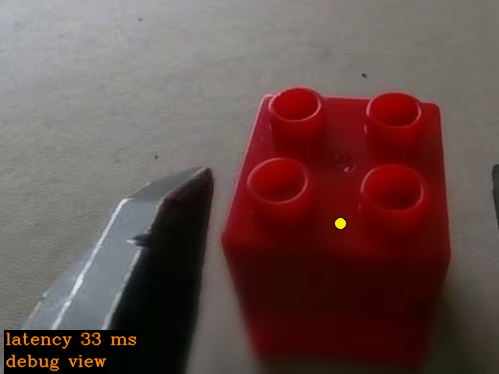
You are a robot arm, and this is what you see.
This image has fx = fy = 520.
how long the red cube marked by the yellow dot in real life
around 4.9 centimetres
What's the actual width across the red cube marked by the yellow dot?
around 3.4 centimetres
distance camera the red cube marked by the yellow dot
around 7.9 centimetres
